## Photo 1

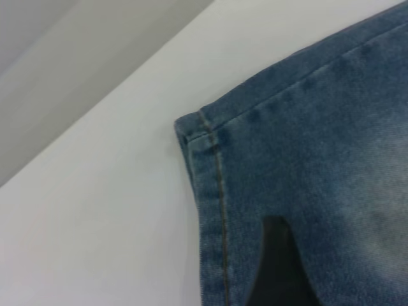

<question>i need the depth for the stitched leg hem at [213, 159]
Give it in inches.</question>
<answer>9.2</answer>
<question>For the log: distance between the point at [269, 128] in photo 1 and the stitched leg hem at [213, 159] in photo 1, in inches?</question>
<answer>1.5</answer>
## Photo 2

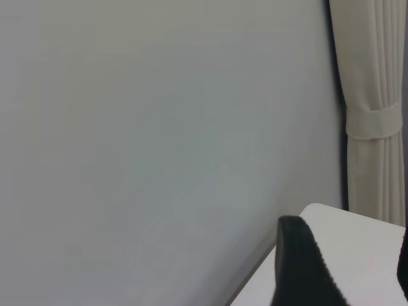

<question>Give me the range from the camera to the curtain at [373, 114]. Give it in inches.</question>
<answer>48.1</answer>
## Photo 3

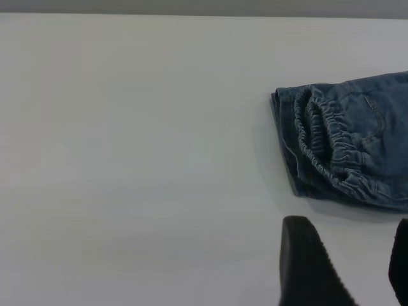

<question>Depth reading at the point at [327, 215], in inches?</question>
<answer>19.4</answer>
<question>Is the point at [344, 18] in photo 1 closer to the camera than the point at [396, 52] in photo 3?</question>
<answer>yes</answer>
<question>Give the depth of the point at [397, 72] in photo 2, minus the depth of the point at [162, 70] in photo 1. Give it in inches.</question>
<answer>34.5</answer>
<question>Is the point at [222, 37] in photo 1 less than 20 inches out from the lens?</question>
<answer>yes</answer>
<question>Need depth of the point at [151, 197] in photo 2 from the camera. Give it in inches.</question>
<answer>23.3</answer>
